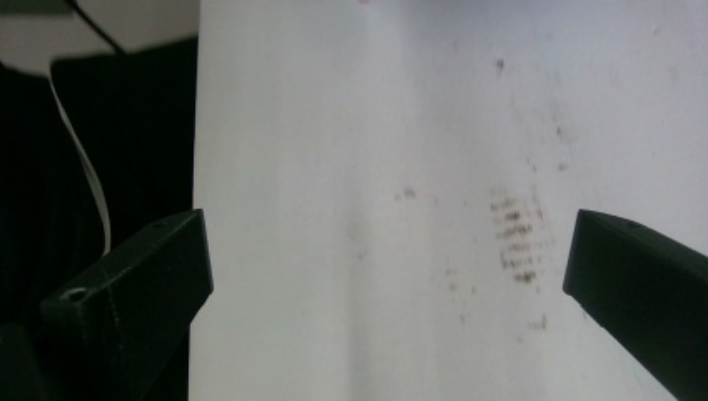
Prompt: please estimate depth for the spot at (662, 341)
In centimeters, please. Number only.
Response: 6.9

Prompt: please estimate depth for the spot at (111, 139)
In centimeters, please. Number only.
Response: 38.5

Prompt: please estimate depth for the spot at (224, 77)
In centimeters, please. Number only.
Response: 29.8

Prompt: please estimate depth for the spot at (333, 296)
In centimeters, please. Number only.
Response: 25.2

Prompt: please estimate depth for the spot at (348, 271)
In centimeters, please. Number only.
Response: 25.7

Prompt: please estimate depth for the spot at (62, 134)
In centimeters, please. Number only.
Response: 35.9

